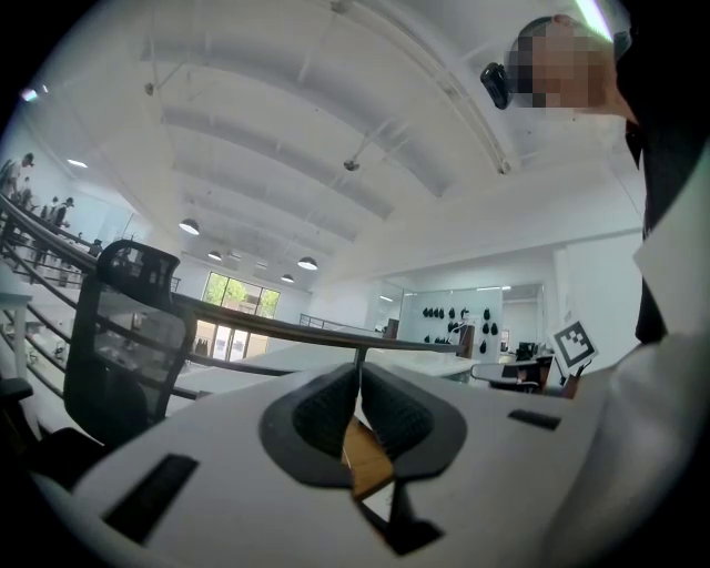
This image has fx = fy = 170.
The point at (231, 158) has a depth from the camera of two hundred forty-nine centimetres.
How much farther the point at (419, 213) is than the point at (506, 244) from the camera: one hundred forty-two centimetres.
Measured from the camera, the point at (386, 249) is three hundred fifty-seven centimetres away.
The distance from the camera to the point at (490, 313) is three hundred one centimetres.
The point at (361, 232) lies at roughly four hundred sixty-seven centimetres from the camera.
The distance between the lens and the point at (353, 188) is three hundred eighteen centimetres.
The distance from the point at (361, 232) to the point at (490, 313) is three hundred eighty-five centimetres.
